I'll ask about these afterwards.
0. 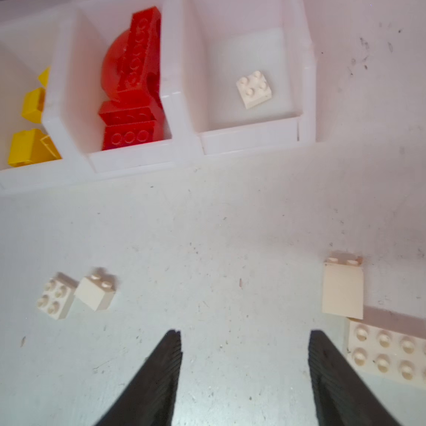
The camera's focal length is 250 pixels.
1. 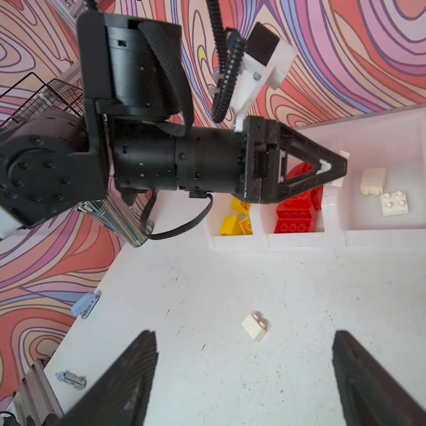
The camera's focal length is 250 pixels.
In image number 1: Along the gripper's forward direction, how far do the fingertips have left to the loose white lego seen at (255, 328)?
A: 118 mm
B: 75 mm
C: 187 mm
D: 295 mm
C

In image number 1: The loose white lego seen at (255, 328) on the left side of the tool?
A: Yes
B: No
B

